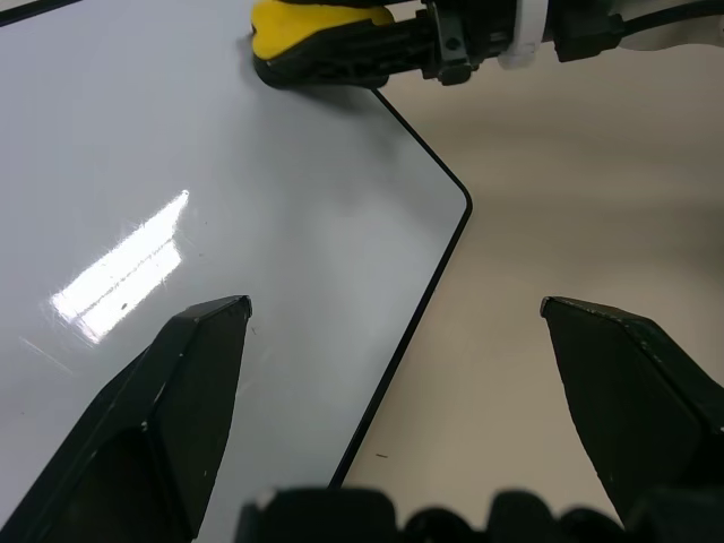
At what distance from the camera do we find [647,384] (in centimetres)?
6.8

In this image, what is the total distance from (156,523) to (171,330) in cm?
2.9

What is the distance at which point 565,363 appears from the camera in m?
0.095

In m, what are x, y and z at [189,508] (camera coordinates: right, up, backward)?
(-0.026, -0.036, -0.067)

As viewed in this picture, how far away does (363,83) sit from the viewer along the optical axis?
0.192 m

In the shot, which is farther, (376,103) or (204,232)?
(376,103)

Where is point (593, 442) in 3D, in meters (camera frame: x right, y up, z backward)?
(0.043, -0.032, -0.082)

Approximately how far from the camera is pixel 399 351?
20.5 centimetres

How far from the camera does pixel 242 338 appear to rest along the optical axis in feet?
0.333

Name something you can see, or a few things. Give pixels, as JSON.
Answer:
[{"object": "whiteboard", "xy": [227, 170]}]

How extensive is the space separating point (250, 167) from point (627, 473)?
0.546 ft

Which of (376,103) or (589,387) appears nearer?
(589,387)

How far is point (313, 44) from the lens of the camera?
0.179 meters

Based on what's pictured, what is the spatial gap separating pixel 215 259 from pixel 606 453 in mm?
138

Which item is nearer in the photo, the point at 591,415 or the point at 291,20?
the point at 591,415

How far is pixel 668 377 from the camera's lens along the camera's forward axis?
0.065 metres

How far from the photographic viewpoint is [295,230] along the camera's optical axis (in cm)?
19.2
